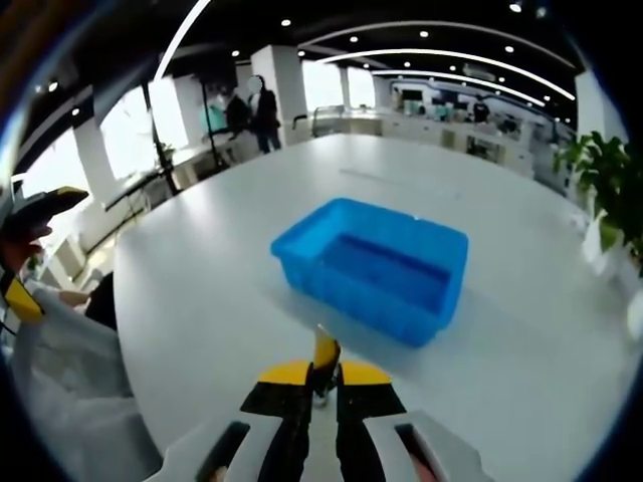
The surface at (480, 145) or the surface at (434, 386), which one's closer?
surface at (434, 386)

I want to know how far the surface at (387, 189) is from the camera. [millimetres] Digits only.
407

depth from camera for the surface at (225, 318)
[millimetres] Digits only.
202

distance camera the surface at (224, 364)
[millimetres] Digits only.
162

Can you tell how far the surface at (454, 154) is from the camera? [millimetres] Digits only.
668

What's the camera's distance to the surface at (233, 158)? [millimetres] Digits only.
1933

